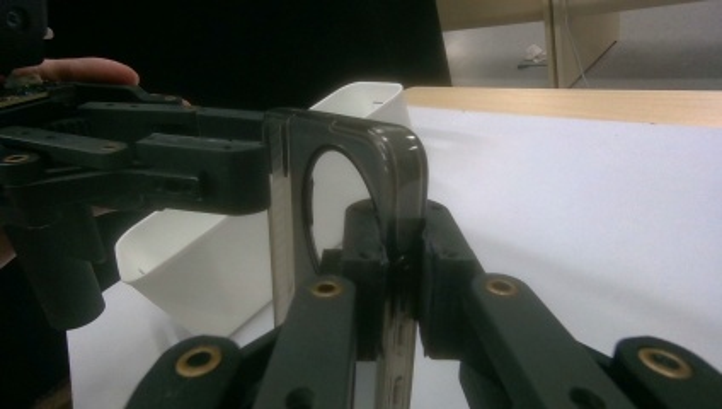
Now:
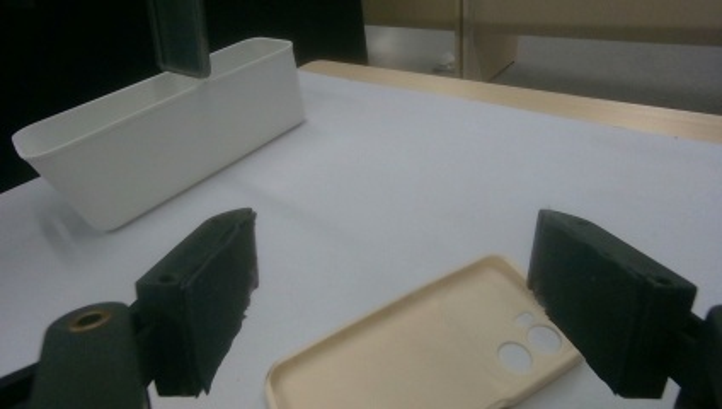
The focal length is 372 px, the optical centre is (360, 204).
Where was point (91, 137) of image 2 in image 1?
[191, 247]
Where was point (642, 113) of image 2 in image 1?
out of view
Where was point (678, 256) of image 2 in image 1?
out of view
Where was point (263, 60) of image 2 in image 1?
[373, 115]
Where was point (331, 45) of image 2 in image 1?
[409, 60]
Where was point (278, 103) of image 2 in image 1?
hidden
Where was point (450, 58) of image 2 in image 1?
[537, 51]
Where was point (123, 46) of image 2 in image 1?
[213, 100]
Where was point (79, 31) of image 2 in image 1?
[174, 93]
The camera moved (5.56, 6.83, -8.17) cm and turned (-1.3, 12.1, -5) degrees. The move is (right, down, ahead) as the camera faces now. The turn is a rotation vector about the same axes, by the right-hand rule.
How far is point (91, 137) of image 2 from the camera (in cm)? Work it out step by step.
Match in image 1: (191, 247)
Lens distortion: small
With the camera's turn undone = (191, 247) rotated by (1.3, -12.1, 5) degrees = (82, 223)
Parallax in y = 223 - 137 = 86 px
Pixels from centre = 223 - 204 = 19 px
Depth = (focal length × move down - pixels from centre × move ahead) / parallax = (372 × 6.83 - 19 × (-8.17)) / 86 = (2540.76 - (-155.23)) / 86 = 2695.99 / 86 = 31.3 cm
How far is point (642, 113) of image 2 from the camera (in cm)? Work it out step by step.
Match in image 1: out of view, so can't triangulate
Depth by eye ≈ 39.9 cm
